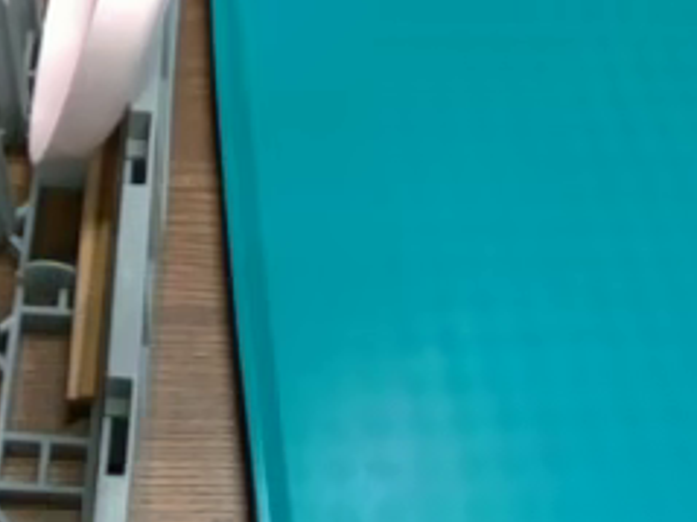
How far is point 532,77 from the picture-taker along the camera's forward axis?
19.34 inches

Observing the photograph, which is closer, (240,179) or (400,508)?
(400,508)

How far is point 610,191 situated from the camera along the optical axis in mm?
467

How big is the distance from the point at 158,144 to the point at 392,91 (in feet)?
0.59

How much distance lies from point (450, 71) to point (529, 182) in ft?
0.23

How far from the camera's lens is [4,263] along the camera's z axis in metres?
0.38

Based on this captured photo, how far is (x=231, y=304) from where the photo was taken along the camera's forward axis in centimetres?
39.9

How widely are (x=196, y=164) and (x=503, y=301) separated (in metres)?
0.15

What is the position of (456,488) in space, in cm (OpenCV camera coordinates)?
(4.1, 9.0, 37.9)

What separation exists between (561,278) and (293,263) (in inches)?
4.69

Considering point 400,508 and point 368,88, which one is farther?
point 368,88

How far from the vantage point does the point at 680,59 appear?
1.692 feet

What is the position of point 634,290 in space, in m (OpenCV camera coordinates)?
(0.123, 0.014, 0.443)

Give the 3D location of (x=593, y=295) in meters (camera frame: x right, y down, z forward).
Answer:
(0.105, 0.016, 0.437)

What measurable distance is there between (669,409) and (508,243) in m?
0.10

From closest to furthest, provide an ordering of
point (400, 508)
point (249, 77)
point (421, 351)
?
1. point (400, 508)
2. point (421, 351)
3. point (249, 77)

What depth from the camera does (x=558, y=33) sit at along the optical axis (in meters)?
0.51

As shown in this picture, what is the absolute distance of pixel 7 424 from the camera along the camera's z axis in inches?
13.48

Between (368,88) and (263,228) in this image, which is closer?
(263,228)

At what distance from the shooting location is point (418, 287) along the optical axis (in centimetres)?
42.0

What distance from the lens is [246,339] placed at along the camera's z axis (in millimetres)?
376

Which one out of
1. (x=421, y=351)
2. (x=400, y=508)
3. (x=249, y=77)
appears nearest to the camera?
(x=400, y=508)

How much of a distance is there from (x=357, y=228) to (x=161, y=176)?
0.12 meters
